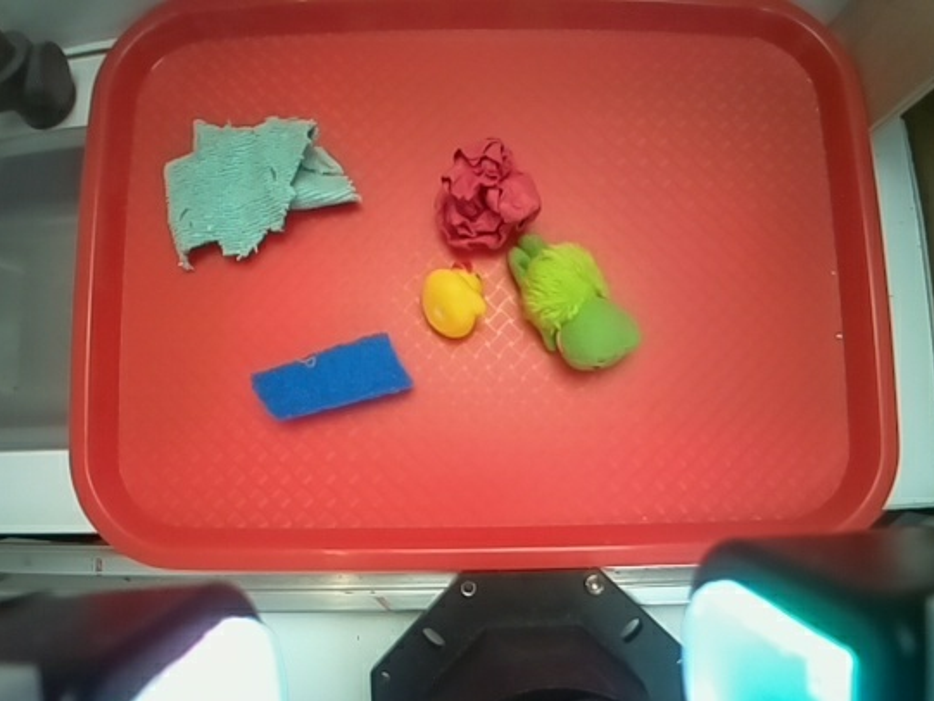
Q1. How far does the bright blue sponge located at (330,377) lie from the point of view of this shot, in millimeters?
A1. It's about 268 millimeters away.

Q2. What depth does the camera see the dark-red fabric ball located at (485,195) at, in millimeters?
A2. 263 millimeters from the camera.

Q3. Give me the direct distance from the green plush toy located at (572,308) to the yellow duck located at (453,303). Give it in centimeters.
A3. approx 6 centimeters

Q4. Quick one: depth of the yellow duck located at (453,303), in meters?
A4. The depth is 0.27 meters.

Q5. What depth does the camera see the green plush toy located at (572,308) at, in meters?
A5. It's about 0.26 meters away.

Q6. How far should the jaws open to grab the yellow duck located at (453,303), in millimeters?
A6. Just about 30 millimeters.

